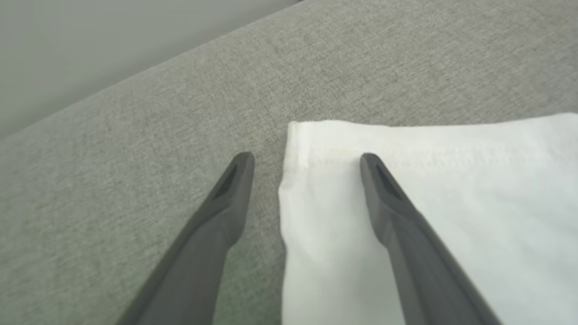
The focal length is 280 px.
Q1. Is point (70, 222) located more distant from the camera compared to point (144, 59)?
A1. no

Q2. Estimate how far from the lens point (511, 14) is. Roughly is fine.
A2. 12 centimetres

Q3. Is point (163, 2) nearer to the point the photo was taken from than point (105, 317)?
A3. no

